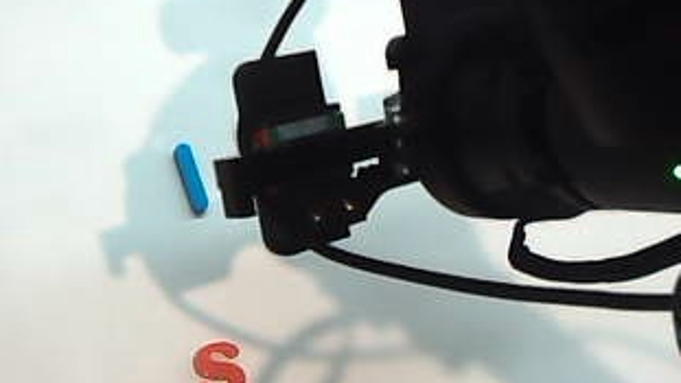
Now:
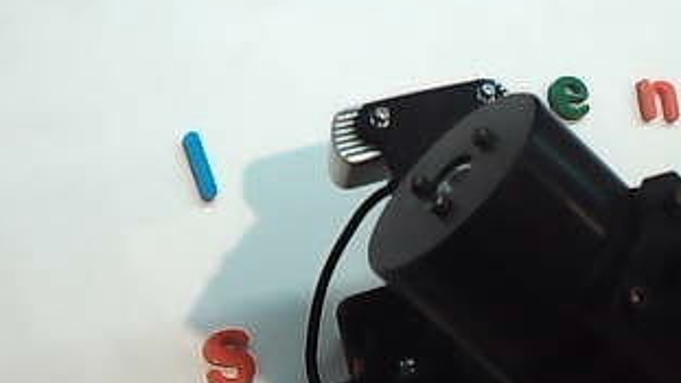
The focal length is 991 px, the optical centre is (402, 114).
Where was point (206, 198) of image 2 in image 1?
[197, 210]
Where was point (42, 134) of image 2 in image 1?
[35, 144]
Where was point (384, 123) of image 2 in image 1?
moved
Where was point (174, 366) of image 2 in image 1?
[165, 376]
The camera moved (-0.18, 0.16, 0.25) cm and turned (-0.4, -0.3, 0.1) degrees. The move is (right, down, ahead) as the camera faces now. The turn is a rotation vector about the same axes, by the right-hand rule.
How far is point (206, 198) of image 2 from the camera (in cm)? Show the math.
Match in image 1: (197, 210)
Lens distortion: small
Without the rotation = (197, 210) rotated by (0.4, 0.3, -0.1) degrees = (203, 203)
Shift in y = 203 - 198 = 5 px, too small to triangulate
Estimated depth ≈ 43.4 cm
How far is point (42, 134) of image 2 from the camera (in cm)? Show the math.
Match in image 1: (35, 144)
Lens distortion: small
Without the rotation = (35, 144) rotated by (0.4, 0.3, -0.1) degrees = (41, 138)
Shift in y = 138 - 134 = 4 px, too small to triangulate
Estimated depth ≈ 42.3 cm
